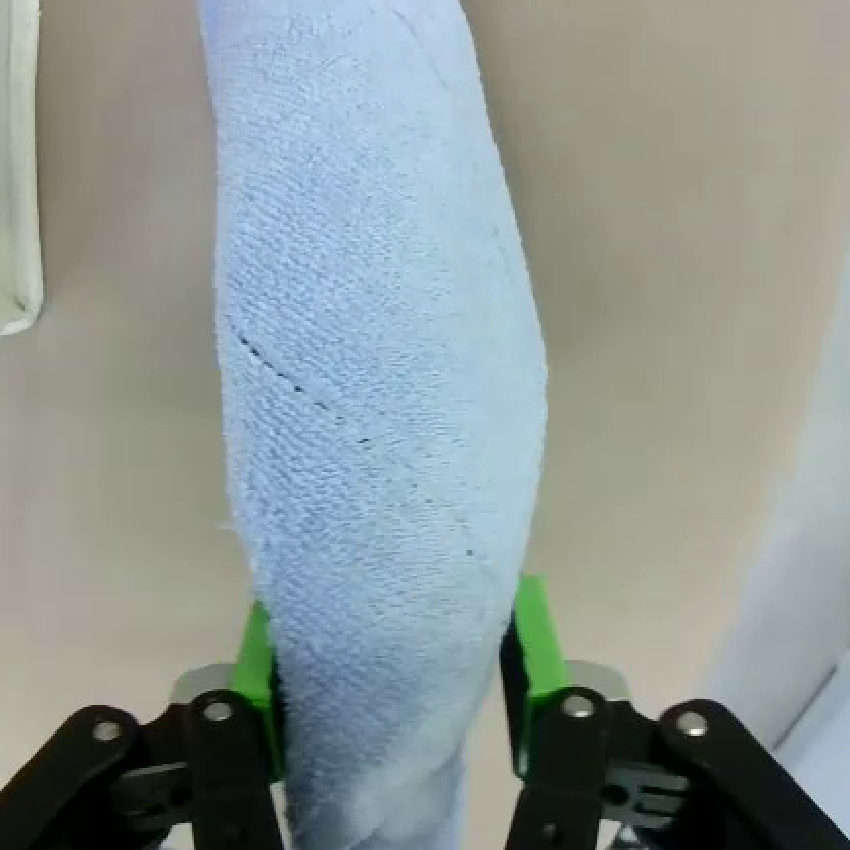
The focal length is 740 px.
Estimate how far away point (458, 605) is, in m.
0.118
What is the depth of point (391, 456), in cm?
11.7
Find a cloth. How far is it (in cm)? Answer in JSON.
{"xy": [381, 342], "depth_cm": 11.9}
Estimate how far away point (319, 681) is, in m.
0.115
